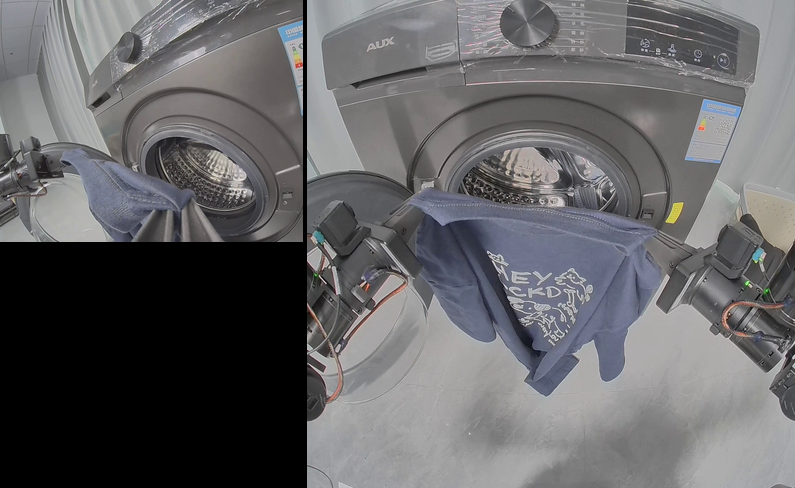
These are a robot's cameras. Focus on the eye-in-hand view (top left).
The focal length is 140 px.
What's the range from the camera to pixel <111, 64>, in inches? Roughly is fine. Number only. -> 13
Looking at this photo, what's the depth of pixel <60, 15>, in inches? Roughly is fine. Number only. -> 57
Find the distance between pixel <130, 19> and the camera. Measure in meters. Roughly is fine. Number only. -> 0.91
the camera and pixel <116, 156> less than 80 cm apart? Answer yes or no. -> Yes
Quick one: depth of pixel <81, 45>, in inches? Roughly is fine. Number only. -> 53
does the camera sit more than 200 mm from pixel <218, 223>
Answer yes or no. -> Yes
